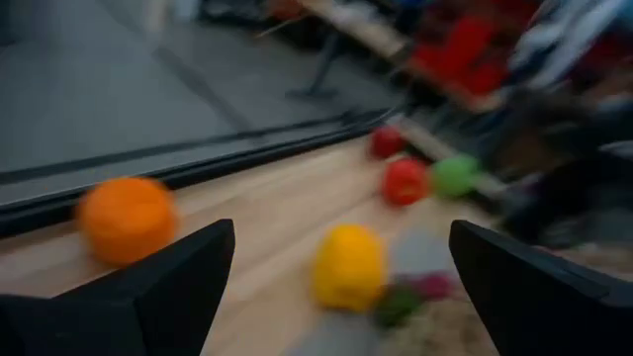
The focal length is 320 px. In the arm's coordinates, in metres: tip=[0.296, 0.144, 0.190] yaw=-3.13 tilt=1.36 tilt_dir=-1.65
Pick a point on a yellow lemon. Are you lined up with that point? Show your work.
Yellow lemon: at (348, 265)
Where the gripper would land if lowered vertically: below the picture
Error right in the picture ≈ 0.074 m
Error up in the picture ≈ 0.127 m
Picture right, in the arm's axes = (cos(yaw), sin(yaw)) = (cos(-3.13), sin(-3.13)) = (-1.000, -0.012)
Picture up, in the arm's axes = (-sin(yaw), cos(yaw)) = (0.012, -1.000)
Move = error right × picture right + error up × picture up = 0.074 × (-1.000, -0.012) + 0.127 × (0.012, -1.000) = (-0.072, -0.128) m
Target = tip + move = (0.296, 0.144) + (-0.072, -0.128) = (0.224, 0.016) m
Length of the move = √((-0.072)² + (-0.128)²) = 0.147 m
Lined up (within 0.02 m)? 0.147 ≥ 0.02, so no
